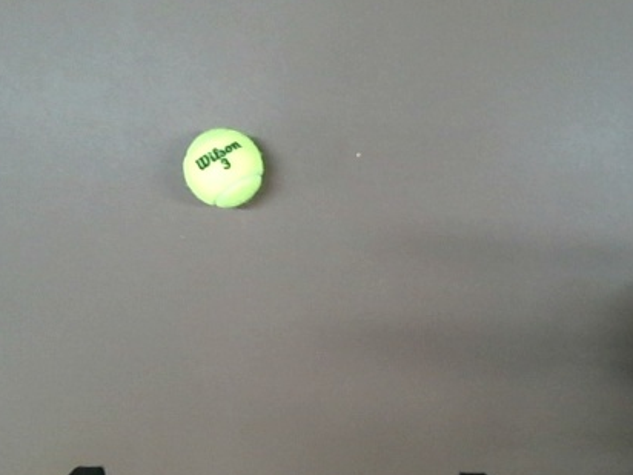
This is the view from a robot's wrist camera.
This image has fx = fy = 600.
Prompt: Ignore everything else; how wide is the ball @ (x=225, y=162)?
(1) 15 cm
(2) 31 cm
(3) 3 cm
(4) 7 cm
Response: (4)

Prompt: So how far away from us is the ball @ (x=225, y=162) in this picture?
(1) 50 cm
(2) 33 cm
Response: (1)

